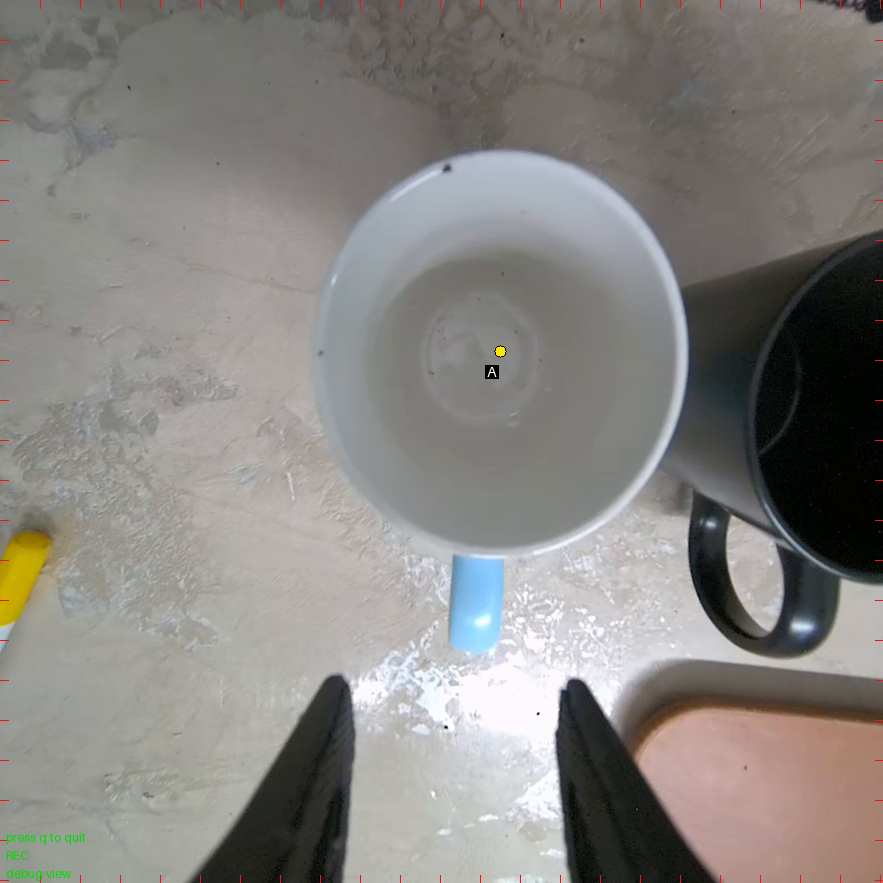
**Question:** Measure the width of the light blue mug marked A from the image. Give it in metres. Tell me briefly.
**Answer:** About 0.082 meters, judging by the image.

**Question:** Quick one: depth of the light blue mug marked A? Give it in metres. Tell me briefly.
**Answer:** Approximately 0.203 meters.

